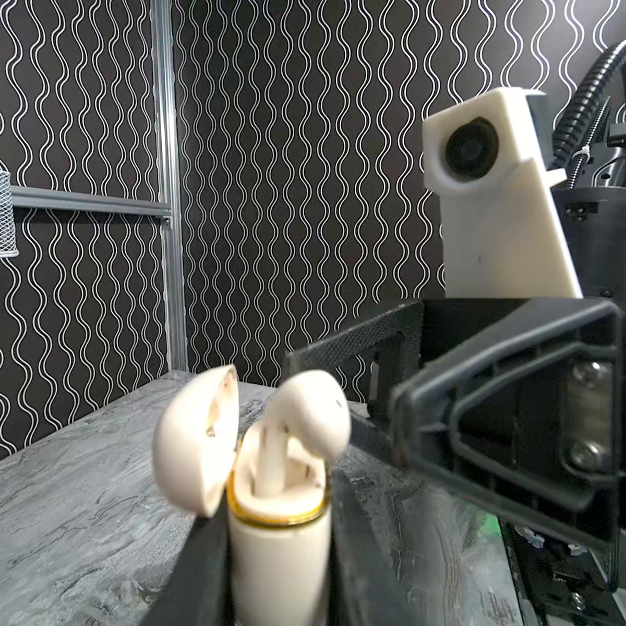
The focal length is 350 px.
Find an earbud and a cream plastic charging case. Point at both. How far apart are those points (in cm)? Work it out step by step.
Earbud: at (306, 409), depth: about 6.9 cm
Cream plastic charging case: at (198, 424), depth: about 7.2 cm
Difference across the image: about 2.2 cm
Depth difference = 7.2 - 6.9 = 0.3 cm
Straight-line distance = sqrt(difference across the image^2 + depth difference^2) = sqrt(2.2^2 + 0.3^2) = 2.2 cm
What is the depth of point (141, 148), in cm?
84.4
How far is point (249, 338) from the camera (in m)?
0.884
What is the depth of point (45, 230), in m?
0.646
